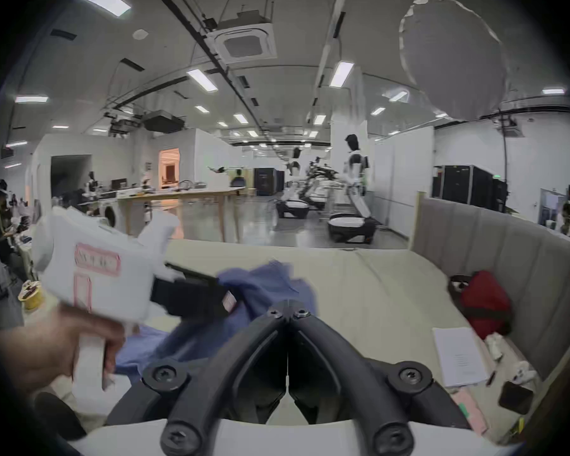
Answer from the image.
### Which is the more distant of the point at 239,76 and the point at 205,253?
point at 239,76

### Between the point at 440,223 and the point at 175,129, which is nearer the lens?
point at 440,223

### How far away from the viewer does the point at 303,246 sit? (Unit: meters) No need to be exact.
2.4

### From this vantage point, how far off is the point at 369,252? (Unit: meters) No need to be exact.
1.0

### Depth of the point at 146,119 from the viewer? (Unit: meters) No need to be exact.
4.4

